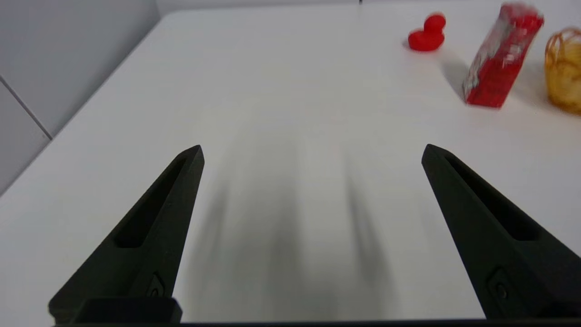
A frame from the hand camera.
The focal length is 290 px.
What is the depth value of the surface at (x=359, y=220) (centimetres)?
21.4 cm.
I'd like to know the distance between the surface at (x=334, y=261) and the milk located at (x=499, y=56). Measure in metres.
0.242 m.
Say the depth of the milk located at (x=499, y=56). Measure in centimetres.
26.7 cm.
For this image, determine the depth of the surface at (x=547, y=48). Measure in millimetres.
290 mm.
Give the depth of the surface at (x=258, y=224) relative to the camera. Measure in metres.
0.216 m.
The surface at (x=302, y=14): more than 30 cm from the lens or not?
Yes.
